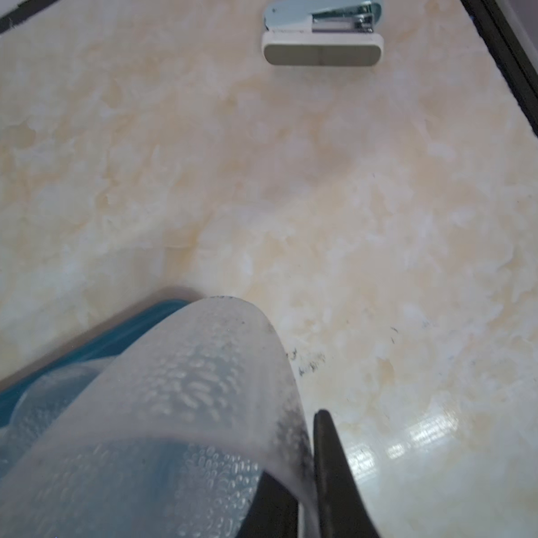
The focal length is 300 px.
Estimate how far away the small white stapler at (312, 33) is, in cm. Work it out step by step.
True span: about 9.9 cm
Opposite edges: (262, 33), (378, 33)
Span in the image = 378 - 262 = 116 px
Depth = focal length * true span / span in the image = 300 * 9.9 / 116 = 25.6 cm
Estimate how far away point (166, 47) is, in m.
0.296
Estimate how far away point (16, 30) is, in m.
0.308
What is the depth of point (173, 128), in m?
0.290
